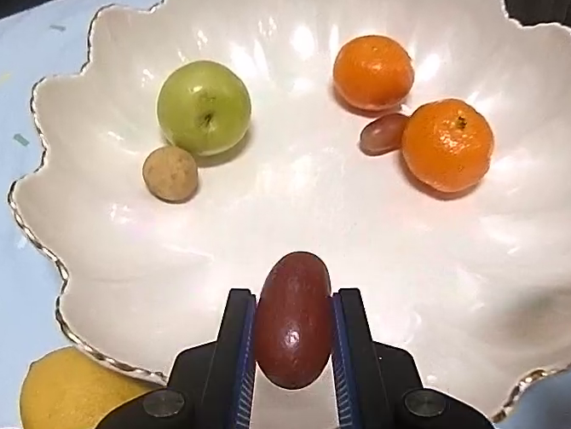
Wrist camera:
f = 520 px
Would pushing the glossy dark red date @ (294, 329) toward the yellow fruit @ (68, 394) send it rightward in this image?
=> No.
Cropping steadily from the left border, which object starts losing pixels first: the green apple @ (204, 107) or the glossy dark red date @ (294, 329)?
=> The green apple.
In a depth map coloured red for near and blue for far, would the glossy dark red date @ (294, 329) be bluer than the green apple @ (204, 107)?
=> No.
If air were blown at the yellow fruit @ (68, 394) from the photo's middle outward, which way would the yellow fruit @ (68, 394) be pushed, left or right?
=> Left.
